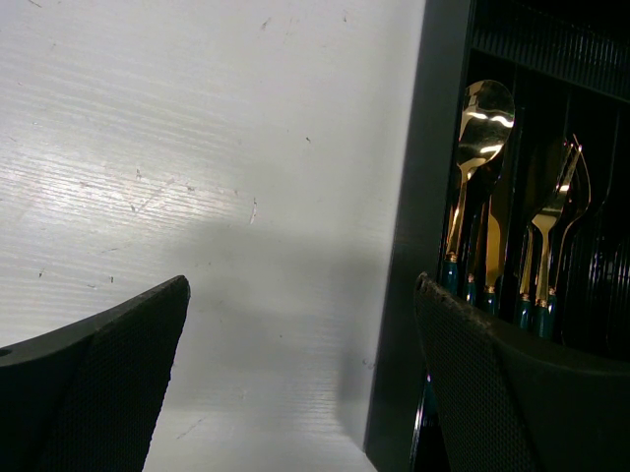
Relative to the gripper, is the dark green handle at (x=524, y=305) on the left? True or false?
false
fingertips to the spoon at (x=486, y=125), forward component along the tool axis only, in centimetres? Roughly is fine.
~10 centimetres
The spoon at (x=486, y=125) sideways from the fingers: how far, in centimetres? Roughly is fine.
10 centimetres right
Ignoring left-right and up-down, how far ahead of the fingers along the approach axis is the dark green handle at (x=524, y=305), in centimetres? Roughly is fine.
~5 centimetres
